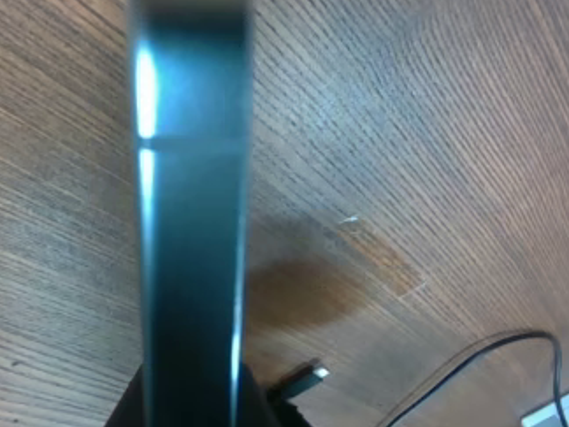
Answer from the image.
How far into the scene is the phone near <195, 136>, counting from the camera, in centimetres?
4.8 cm
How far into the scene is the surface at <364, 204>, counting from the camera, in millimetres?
250 mm
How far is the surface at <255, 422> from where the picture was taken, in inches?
2.9 in
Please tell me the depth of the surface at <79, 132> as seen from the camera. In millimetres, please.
169 mm
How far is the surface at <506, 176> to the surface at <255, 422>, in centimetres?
23.2 cm
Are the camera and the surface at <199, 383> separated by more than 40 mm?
Yes
